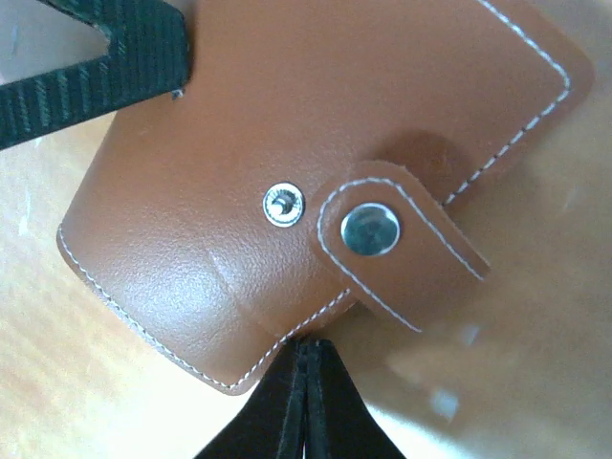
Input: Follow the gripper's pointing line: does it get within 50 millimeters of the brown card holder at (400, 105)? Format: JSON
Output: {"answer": false}
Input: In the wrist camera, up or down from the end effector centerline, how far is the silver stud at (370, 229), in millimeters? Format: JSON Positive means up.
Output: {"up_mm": 41}
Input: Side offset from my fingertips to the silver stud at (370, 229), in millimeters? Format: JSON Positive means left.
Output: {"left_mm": -10}
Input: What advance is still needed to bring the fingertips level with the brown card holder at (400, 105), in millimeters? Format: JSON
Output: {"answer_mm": 5}
